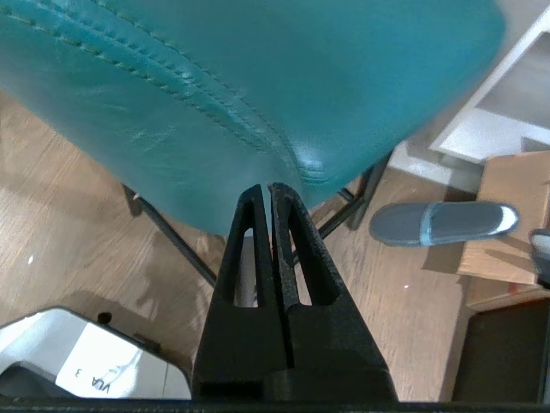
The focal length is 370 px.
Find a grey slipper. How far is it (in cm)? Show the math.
Location: (417, 224)
Edges: (443, 202), (444, 243)
Span in pixels = sqrt((444 - 443)^2 + (243 - 202)^2) = 41 px
Actual span ≈ 8.9 cm
Depth = focal length * actual span / span in pixels = 370 * 8.9 / 41 = 80.3 cm
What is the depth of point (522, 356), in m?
0.61
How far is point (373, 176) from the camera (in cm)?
67.7
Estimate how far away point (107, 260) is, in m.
0.87
